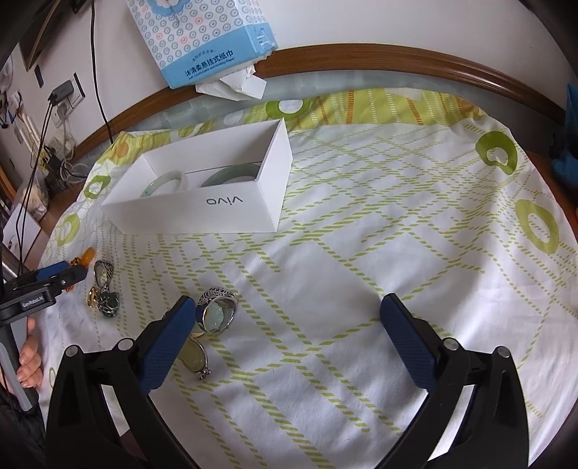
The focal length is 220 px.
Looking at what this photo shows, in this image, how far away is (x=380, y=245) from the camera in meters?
0.13

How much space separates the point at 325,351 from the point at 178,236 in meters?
0.15

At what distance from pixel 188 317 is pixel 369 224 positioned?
0.411ft

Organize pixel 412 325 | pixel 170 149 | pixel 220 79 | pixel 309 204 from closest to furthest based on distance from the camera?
pixel 412 325
pixel 309 204
pixel 170 149
pixel 220 79

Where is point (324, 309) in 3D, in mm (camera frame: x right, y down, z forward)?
(20, 39, 115)

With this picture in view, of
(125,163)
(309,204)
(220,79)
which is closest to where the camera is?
(309,204)

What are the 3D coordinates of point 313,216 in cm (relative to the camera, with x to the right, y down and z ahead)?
(1.9, -1.4, 16.1)

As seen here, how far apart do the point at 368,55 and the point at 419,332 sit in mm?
305

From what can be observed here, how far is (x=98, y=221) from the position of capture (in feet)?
0.77

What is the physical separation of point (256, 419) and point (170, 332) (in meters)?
0.06

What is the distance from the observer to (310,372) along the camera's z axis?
96 mm

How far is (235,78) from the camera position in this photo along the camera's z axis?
0.24 m

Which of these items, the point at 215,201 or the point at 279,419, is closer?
the point at 279,419

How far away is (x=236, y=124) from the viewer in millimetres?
296

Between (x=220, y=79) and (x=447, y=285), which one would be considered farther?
(x=220, y=79)

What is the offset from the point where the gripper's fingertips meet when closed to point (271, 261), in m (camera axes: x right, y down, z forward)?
(-0.011, -0.021, 0.013)

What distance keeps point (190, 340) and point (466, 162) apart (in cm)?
28.4

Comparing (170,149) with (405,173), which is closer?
(405,173)

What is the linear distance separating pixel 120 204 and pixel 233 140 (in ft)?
0.41

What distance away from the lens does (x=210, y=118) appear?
1.088 ft

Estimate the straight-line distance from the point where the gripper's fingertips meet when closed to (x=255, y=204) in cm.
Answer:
6.1

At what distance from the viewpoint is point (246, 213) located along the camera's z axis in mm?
145

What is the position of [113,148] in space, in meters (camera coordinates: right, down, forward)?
(-0.356, -0.181, 0.324)

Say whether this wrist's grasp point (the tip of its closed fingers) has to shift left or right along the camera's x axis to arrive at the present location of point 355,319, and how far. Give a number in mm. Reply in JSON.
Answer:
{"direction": "right", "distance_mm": 35}

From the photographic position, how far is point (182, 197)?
140mm

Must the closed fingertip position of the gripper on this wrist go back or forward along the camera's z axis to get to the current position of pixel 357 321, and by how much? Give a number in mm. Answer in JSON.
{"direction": "back", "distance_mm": 23}

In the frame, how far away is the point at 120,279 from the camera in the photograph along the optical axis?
0.527 feet
